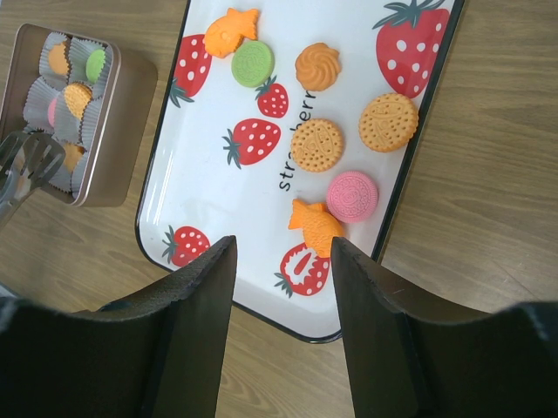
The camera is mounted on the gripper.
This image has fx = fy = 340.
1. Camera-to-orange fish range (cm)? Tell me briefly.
Roughly 33 cm from the viewpoint.
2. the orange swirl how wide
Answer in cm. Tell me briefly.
Somewhere near 4 cm.
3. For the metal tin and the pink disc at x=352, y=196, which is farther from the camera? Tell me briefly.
I think the metal tin.
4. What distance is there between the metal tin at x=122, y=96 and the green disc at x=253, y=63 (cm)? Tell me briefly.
approx 15 cm
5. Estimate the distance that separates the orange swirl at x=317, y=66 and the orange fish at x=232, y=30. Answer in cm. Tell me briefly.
approx 10 cm
